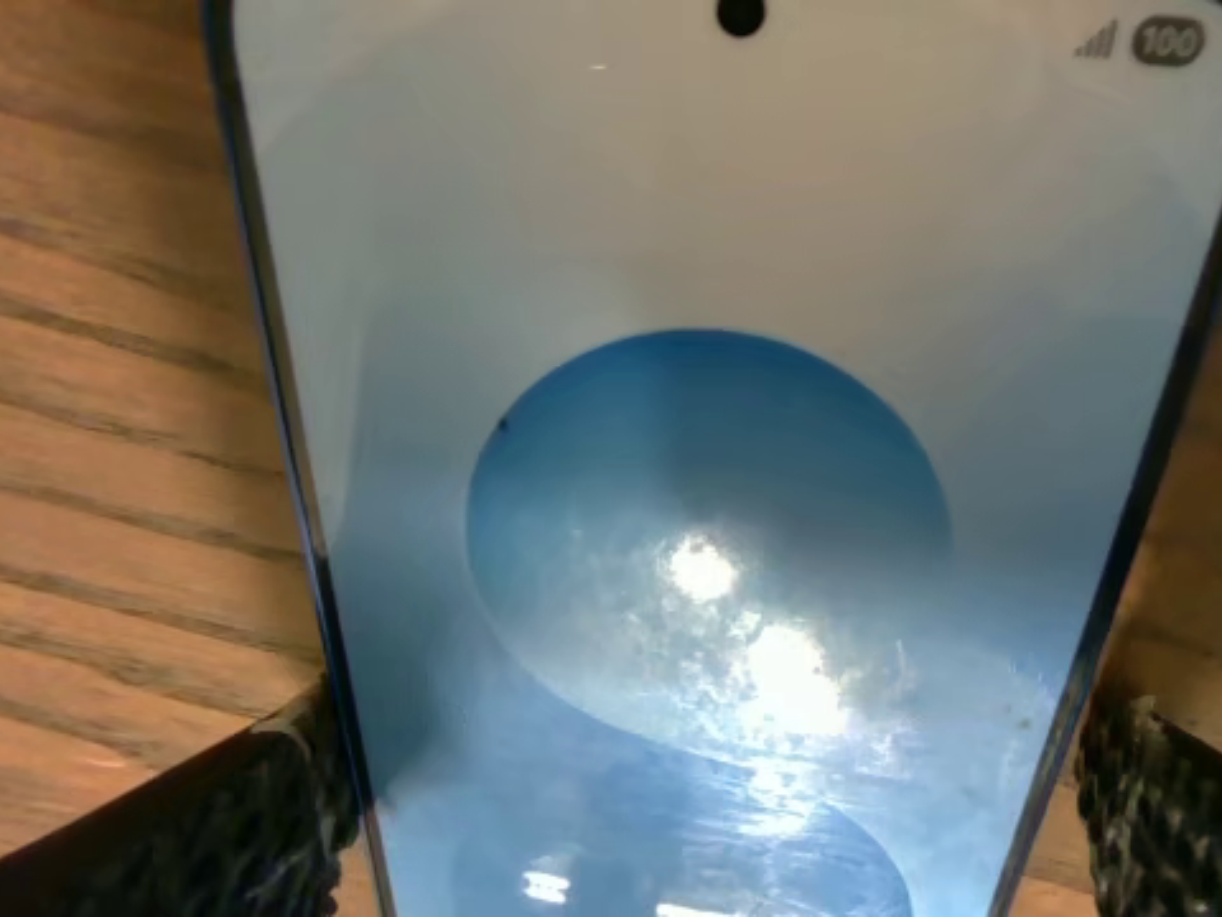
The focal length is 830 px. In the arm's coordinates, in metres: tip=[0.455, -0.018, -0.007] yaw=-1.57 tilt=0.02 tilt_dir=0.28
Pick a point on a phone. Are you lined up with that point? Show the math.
Phone: at (742, 271)
Spot straight below the gripper: (722, 752)
Gap right in the picture ≈ 0.001 m
Gap up in the picture ≈ 0.057 m
Picture right, in the arm's axes = (cos(yaw), sin(yaw)) = (cos(-1.57), sin(-1.57)) = (0.001, -1.000)
Picture up, in the arm's axes = (-sin(yaw), cos(yaw)) = (1.000, 0.001)
Move = gap right × picture right + gap up × picture up = 0.001 × (0.001, -1.000) + 0.057 × (1.000, 0.001) = (0.057, -0.001) m
Goal = tip + move = (0.455, -0.018) + (0.057, -0.001) = (0.512, -0.019) m
Length of the move = √(0.057² + (-0.001)²) = 0.057 m
Lined up (within 0.02 m)? 0.057 ≥ 0.02, so no
